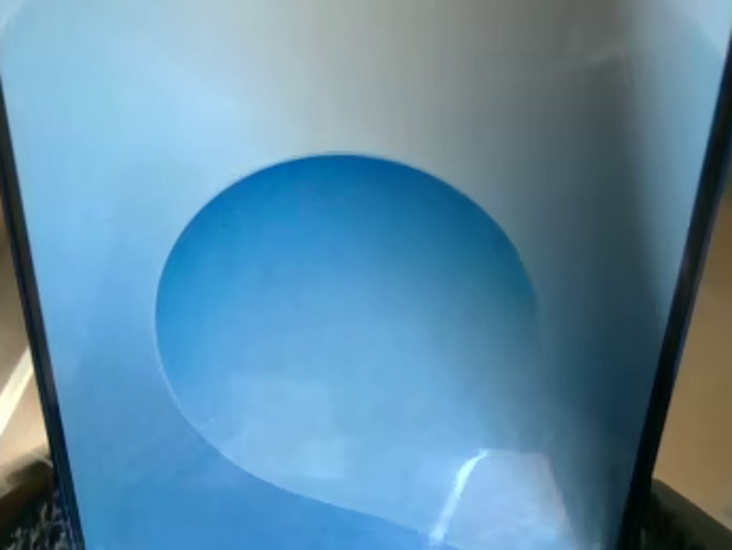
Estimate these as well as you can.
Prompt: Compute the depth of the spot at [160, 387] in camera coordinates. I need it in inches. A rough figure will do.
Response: 3

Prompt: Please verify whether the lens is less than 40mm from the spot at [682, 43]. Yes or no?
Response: No.

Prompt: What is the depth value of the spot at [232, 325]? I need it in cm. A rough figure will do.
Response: 8

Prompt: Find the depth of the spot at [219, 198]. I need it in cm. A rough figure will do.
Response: 8

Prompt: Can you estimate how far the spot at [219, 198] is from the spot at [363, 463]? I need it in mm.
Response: 39

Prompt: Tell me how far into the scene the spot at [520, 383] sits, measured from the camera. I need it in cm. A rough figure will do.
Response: 9

